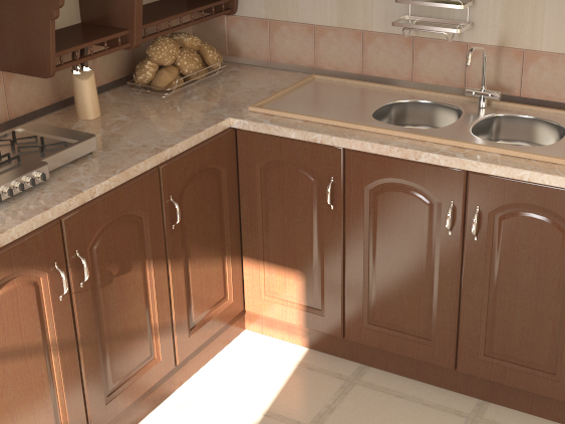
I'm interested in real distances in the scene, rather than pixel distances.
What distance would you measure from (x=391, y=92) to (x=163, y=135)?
0.85 m

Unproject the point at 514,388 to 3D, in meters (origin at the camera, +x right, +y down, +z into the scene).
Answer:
(0.73, 0.56, 2.80)

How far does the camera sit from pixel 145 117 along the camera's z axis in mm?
2967

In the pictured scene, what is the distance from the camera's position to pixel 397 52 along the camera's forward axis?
3191 millimetres

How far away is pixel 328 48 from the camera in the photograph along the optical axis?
3335mm

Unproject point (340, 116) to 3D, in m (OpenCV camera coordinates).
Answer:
(0.19, -0.32, 2.92)

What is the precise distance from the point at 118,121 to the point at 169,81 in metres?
0.30

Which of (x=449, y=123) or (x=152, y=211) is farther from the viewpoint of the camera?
(x=449, y=123)

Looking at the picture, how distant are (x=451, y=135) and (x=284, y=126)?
53 centimetres

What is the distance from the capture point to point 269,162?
9.66 ft

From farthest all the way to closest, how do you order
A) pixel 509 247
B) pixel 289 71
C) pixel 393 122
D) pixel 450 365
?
pixel 289 71 > pixel 393 122 > pixel 450 365 > pixel 509 247

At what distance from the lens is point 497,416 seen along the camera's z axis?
2807 mm

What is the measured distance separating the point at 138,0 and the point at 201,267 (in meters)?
0.91

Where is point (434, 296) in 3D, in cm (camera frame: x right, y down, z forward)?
(48, 27, 280)

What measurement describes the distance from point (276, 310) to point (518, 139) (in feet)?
3.37

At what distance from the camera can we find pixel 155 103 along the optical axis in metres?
3.09

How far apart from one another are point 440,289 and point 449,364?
0.27 metres

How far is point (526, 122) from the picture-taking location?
2.89m

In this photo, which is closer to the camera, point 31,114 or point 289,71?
point 31,114

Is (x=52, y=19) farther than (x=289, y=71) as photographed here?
No

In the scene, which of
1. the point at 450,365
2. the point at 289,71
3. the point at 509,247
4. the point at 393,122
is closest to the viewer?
the point at 509,247

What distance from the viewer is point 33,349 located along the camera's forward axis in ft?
7.71

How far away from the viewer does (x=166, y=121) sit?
9.59ft
